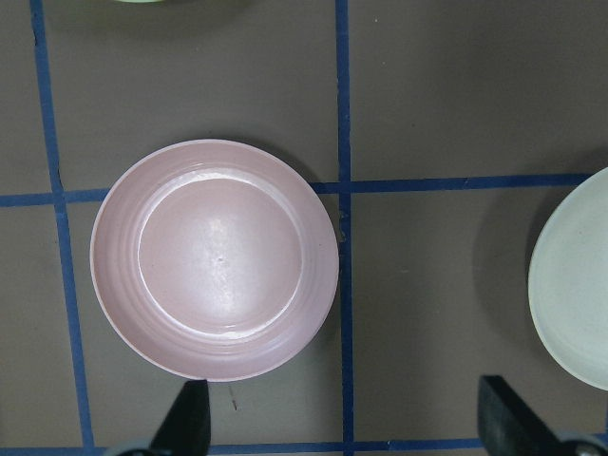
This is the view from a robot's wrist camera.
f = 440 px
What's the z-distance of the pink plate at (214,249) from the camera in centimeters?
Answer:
It's roughly 38.1 cm from the lens.
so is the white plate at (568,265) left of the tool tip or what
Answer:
No.
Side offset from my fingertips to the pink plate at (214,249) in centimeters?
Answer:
9.4 cm left or so.
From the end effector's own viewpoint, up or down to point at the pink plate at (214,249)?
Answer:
The gripper should go up.
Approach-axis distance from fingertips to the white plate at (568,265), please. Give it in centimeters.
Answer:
21.6 cm in the pointing direction.
